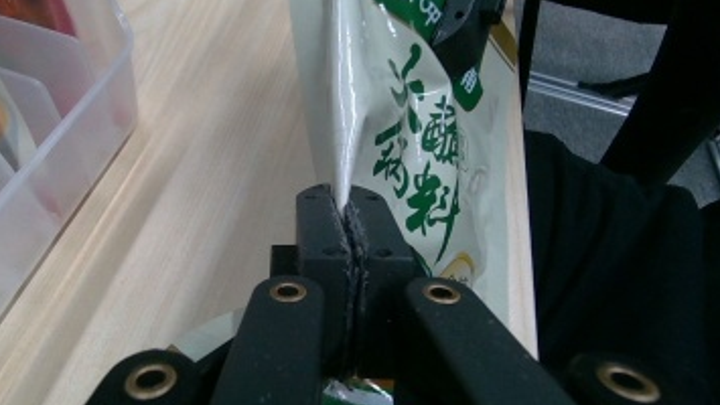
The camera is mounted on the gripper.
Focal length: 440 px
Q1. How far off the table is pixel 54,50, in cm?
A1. 5.5

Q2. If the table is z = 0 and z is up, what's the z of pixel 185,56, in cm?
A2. 0.0

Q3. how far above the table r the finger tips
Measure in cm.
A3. 7.7

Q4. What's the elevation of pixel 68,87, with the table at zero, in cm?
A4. 4.0

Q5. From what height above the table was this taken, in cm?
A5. 17.3

